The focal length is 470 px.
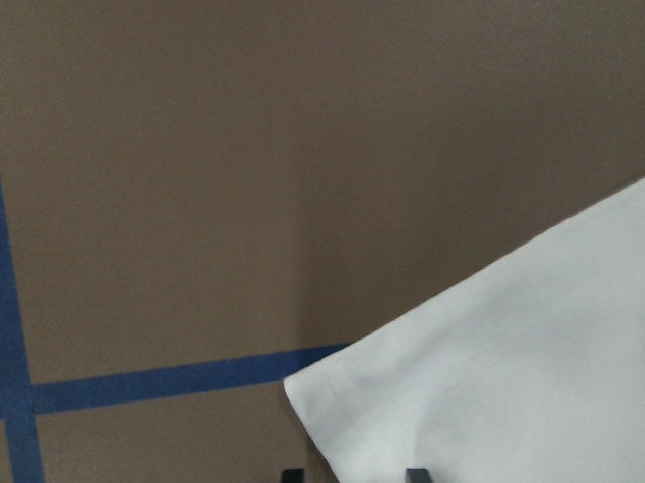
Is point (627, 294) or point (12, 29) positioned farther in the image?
point (627, 294)

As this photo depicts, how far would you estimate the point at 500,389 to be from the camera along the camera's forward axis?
0.17 metres

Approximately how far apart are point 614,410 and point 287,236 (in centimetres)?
13.4

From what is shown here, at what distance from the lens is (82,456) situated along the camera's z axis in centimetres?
15.5

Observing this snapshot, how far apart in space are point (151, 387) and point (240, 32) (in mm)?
122

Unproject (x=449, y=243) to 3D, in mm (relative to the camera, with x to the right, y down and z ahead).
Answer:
(45, 0, 165)

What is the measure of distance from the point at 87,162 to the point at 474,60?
0.441ft

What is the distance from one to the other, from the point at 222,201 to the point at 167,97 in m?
0.04

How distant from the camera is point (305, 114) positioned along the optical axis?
0.518 feet

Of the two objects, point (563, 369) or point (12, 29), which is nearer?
point (12, 29)

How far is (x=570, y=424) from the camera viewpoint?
168 millimetres

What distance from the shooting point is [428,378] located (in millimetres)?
163

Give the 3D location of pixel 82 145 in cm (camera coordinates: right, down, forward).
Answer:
(-7.8, -3.2, 15.1)

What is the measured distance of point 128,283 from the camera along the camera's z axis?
154 millimetres

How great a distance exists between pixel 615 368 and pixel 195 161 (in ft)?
0.55

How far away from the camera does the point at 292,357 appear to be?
0.528 feet

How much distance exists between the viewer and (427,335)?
16.3 cm

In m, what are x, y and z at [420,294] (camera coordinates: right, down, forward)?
(0.034, 0.018, 0.164)

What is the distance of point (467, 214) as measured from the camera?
16.5 centimetres

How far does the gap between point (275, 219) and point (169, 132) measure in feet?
0.15
